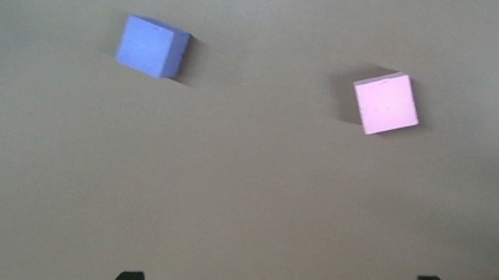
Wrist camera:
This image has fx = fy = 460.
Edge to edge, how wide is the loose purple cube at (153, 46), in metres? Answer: The loose purple cube at (153, 46) measures 0.076 metres across.
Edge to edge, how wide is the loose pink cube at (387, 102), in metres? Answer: The loose pink cube at (387, 102) measures 0.065 metres across.
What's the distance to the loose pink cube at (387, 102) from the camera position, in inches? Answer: The depth of the loose pink cube at (387, 102) is 21.2 inches.
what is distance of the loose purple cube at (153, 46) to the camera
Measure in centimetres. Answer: The z-distance from the camera to the loose purple cube at (153, 46) is 55.8 centimetres.
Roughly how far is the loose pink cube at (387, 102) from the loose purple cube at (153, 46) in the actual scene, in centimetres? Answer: The estimated distance from the loose purple cube at (153, 46) to the loose pink cube at (387, 102) is 29.1 centimetres.
